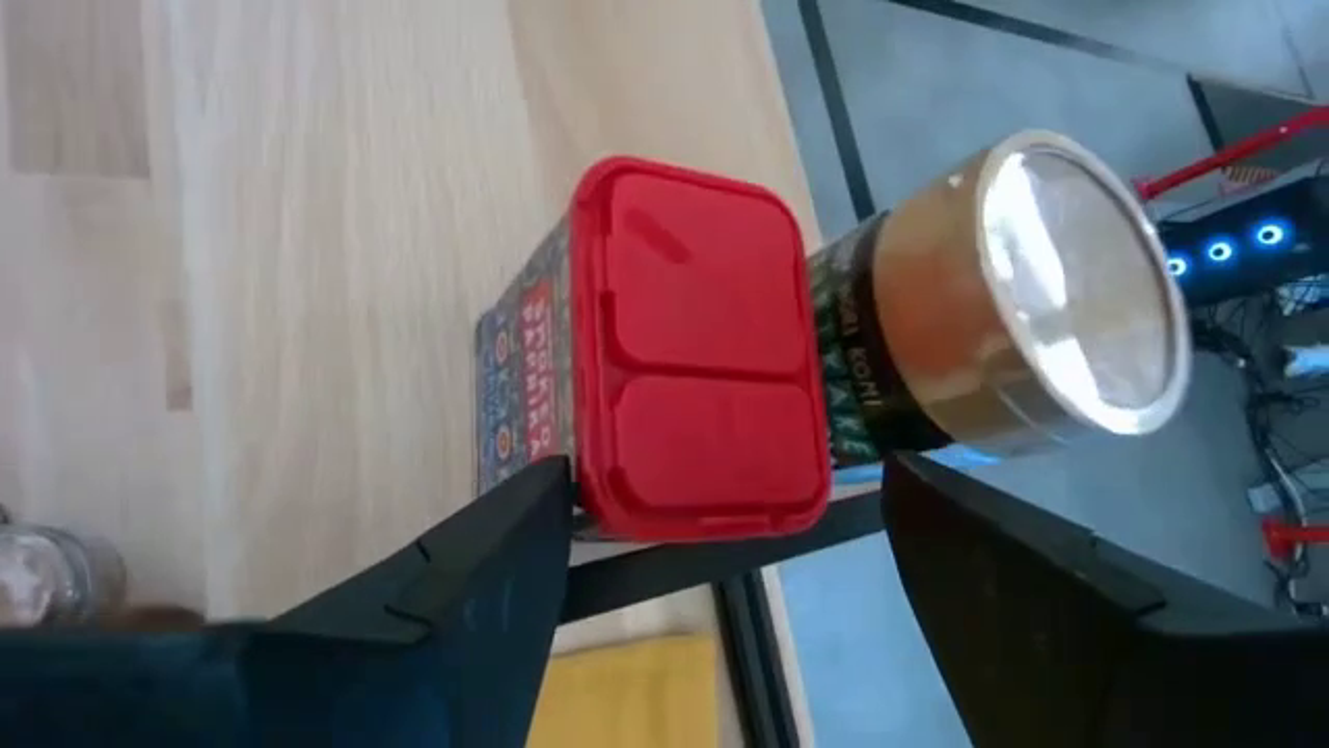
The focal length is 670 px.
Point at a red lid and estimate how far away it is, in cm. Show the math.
Position in the image: (702, 466)
Endpoints: (695, 173), (705, 538)
Size in the image = sqrt((705 - 695)**2 + (538 - 173)**2) = 365 px
True size ~ 6.2 cm
Depth = focal length * true size / size in the image = 670 * 6.2 / 365 = 11.4 cm
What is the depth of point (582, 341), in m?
0.104
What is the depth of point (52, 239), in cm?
25.9
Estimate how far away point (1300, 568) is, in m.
2.291
